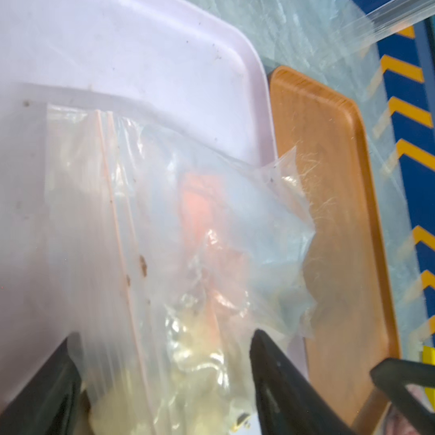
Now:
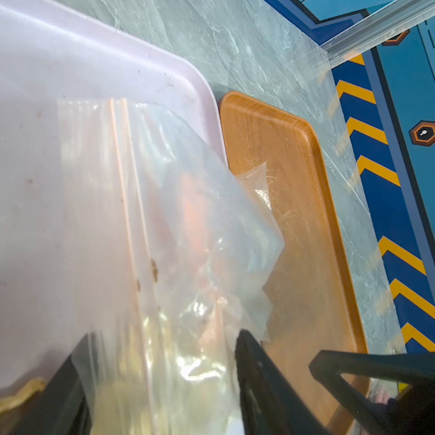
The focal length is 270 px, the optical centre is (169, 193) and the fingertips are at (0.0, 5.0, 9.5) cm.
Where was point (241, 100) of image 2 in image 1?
[289, 75]
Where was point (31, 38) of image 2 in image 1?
[81, 1]
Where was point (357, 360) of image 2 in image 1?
[429, 372]
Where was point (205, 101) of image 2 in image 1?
[253, 76]
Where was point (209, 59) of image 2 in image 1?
[256, 29]
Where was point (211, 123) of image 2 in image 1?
[258, 101]
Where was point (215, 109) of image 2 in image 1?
[264, 85]
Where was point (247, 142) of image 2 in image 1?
[292, 122]
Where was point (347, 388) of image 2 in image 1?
[411, 399]
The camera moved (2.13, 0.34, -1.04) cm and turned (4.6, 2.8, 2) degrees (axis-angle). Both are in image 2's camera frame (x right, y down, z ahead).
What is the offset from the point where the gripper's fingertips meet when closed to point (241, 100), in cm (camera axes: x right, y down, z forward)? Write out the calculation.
Same point in image 1: (289, 75)
Lens distortion: small
Corrected for the turn = (289, 75) rotated by (-4.6, -2.8, -2) degrees = (267, 98)
Parallax in x = 267 - 241 = 26 px
Pixels from centre = 267 - 169 = 98 px
Depth = (focal length * move right - pixels from centre * move ahead) / parallax = (270 * 2.13 - 98 * (-1.04)) / 26 = (575.1 - (-101.92)) / 26 = 677.02 / 26 = 26.0 cm
Right of the camera: about 7.0 cm
Down from the camera: about -8.4 cm
From the fingertips = (right, down, depth) - fingertips = (7.0, -8.4, 26.0) - (0.0, 5.0, 9.5) = (7.0, -13.4, 16.5) cm
Between the fingers? no
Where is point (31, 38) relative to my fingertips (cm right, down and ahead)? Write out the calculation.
Same point in image 1: (81, 1)
Lens distortion: small
Corrected for the turn = (81, 1) rotated by (-4.6, -2.8, -2) degrees = (65, 32)
Parallax in x = 65 - 31 = 34 px
Pixels from centre = 65 - 169 = -104 px
Depth = (focal length * move right - pixels from centre * move ahead) / parallax = (270 * 2.13 - (-104) * (-1.04)) / 34 = (575.1 - 108.16) / 34 = 466.94 / 34 = 13.7 cm
Right of the camera: about -7.0 cm
Down from the camera: about -7.4 cm
From the fingertips = (right, down, depth) - fingertips = (-7.0, -7.4, 13.7) - (0.0, 5.0, 9.5) = (-7.0, -12.4, 4.2) cm
Between the fingers? no
